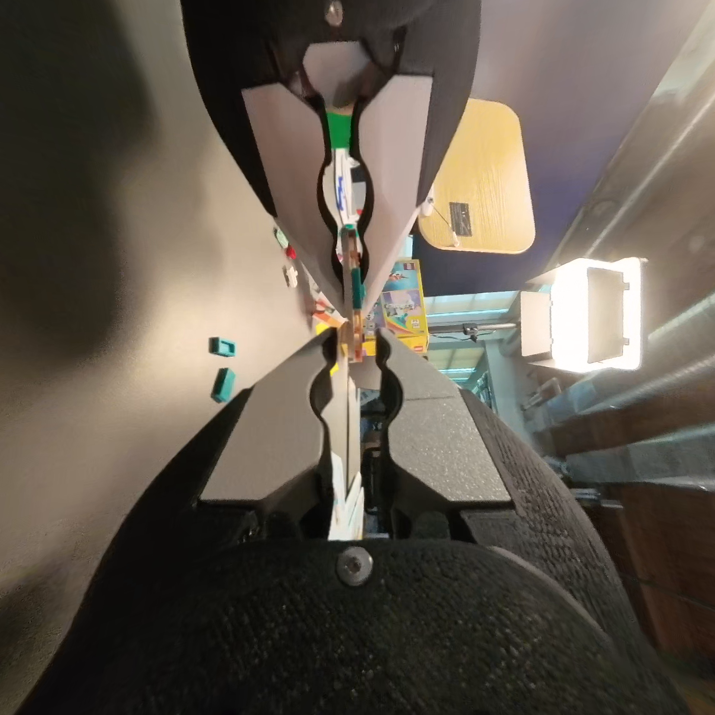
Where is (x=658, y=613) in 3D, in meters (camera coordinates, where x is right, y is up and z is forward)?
(2.967, -2.520, 2.953)

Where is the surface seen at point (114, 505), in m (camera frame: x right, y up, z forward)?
(-0.075, -0.046, 0.093)

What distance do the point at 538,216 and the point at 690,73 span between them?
1.38 meters

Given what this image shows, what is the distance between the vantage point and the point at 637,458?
2666mm

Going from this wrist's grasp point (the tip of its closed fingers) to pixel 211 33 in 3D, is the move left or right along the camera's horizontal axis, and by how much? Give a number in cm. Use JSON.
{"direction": "left", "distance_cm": 4.4}

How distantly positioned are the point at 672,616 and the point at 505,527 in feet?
15.96

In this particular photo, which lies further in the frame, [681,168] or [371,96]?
[681,168]

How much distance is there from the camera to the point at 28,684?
0.07 m

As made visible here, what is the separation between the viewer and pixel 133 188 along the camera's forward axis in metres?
0.11

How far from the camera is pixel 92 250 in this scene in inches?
3.55

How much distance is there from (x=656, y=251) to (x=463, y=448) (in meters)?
3.94

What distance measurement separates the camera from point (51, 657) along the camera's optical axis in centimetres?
7.4

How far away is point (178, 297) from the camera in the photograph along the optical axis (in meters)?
0.13

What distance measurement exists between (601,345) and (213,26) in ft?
2.24

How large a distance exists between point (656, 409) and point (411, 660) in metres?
4.40

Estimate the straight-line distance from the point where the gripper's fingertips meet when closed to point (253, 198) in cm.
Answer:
12.5

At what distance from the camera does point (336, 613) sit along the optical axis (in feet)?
0.15

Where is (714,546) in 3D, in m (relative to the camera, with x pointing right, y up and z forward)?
(3.141, -1.666, 2.640)

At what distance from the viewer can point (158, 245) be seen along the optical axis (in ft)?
0.38

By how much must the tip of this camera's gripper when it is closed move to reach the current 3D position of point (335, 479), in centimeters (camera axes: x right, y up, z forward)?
(-2.7, -16.9, 22.8)

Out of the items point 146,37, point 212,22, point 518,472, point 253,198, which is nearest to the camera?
point 518,472

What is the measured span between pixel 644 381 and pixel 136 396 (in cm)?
338.5

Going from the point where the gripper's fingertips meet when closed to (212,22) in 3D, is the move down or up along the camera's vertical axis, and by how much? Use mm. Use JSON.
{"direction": "up", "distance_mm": 87}

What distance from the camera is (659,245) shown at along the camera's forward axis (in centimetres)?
271.3

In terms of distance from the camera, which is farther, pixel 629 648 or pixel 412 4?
pixel 412 4

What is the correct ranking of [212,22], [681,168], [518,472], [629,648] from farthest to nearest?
1. [681,168]
2. [212,22]
3. [518,472]
4. [629,648]

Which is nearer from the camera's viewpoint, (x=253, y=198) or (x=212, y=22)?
(x=212, y=22)
